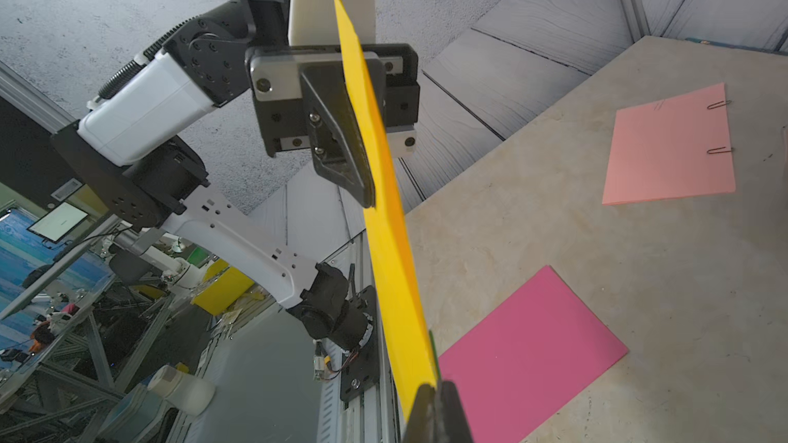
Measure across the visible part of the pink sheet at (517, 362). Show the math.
Real size ≈ 13.6 cm
Opposite edges: (482, 321), (558, 410)
Size in the image = √((558 − 482)² + (410 − 321)²) = 117 px
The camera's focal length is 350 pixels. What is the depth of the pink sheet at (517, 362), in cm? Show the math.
Depth = focal length × real size / size in the image = 350 × 13.6 / 117 = 40.7 cm
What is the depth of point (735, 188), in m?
0.398
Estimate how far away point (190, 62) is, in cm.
28.6
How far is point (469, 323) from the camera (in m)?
0.488
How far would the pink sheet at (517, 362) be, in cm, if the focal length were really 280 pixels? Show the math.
Depth = focal length × real size / size in the image = 280 × 13.6 / 117 = 32.5 cm
